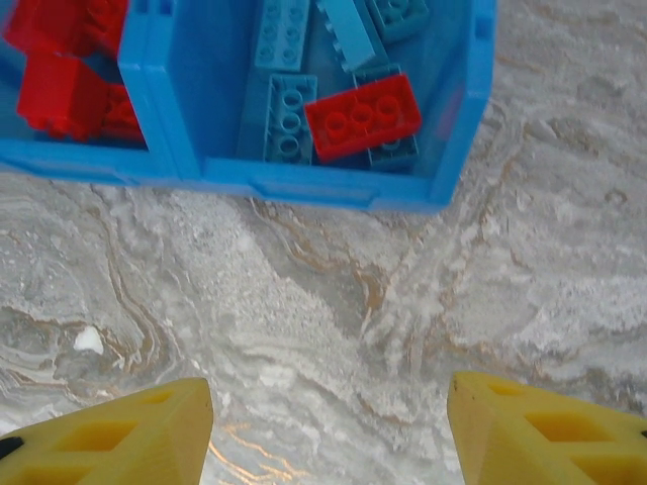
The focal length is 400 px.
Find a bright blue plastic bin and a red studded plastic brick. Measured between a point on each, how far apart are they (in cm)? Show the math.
Bright blue plastic bin: pixel (198, 95), depth ~ 21.1 cm
Red studded plastic brick: pixel (371, 115), depth ~ 23.5 cm
Offset in the image plane ~ 9.6 cm
Depth offset = 23.5 - 21.1 = 2.4 cm
Straight-line distance = sqrt(offset in the image plane**2 + depth offset**2) = sqrt(9.6**2 + 2.4**2) = 9.9 cm
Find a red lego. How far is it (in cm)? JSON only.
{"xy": [73, 27], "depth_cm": 24.9}
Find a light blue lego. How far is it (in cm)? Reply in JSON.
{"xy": [358, 44], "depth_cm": 25.0}
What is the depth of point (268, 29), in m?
0.266
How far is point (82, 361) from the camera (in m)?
0.270
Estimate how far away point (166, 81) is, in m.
0.178
